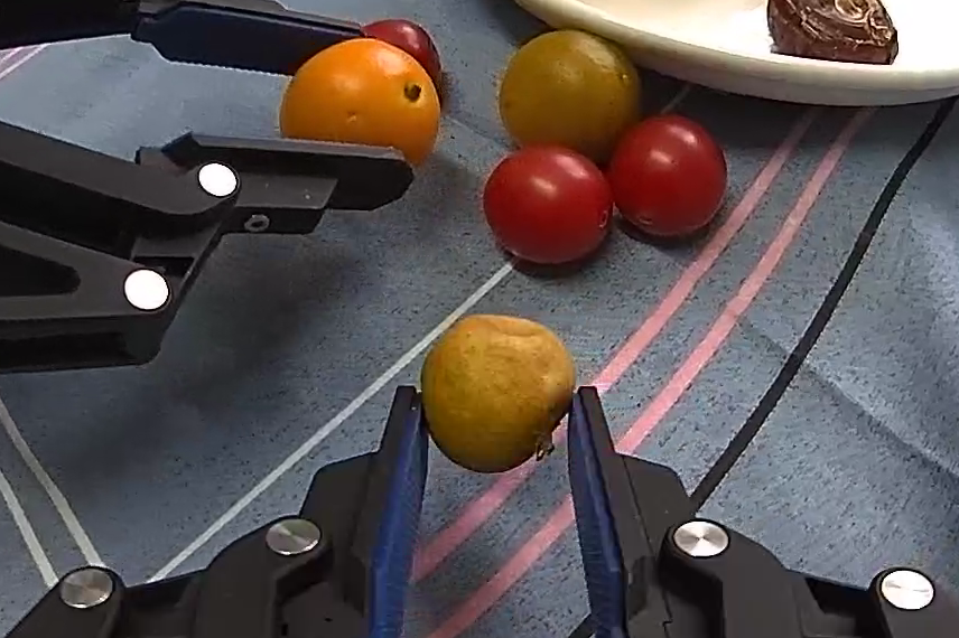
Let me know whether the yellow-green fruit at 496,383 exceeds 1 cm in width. Yes
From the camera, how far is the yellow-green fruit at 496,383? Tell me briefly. About 11.1 cm.
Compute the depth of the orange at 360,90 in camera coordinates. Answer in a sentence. The orange at 360,90 sits about 15.1 cm away.
